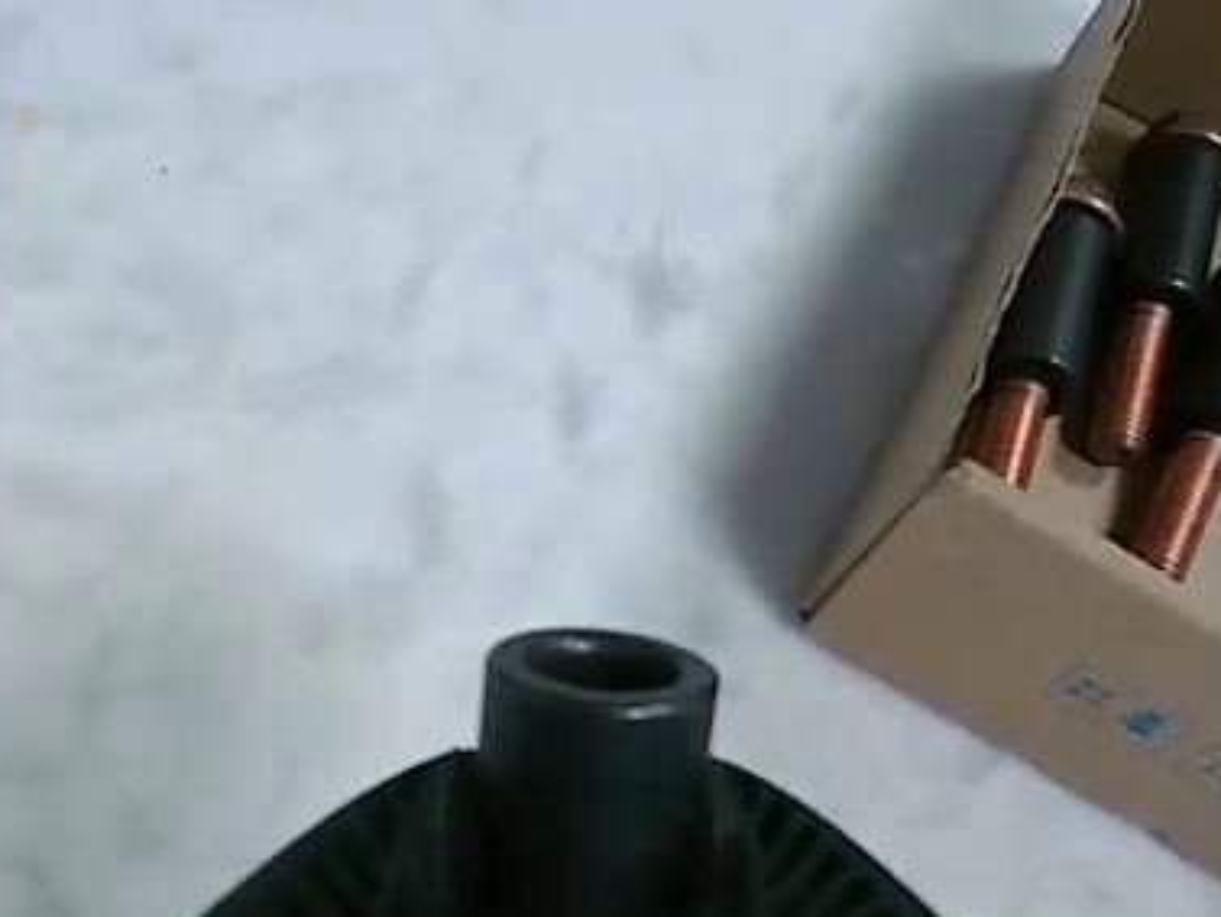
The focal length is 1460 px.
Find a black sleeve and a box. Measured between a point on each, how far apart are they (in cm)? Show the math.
Black sleeve: pixel (591, 857), depth ≈ 12.2 cm
Box: pixel (1122, 649), depth ≈ 19.0 cm
Difference in the image plane ≈ 6.9 cm
Depth difference = 19.0 - 12.2 = 6.8 cm
Total distance = √(difference in the image plane² + depth difference²) = √(6.9² + 6.8²) = 9.7 cm
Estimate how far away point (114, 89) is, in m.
0.253
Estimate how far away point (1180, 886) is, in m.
0.224
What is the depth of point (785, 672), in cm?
22.9
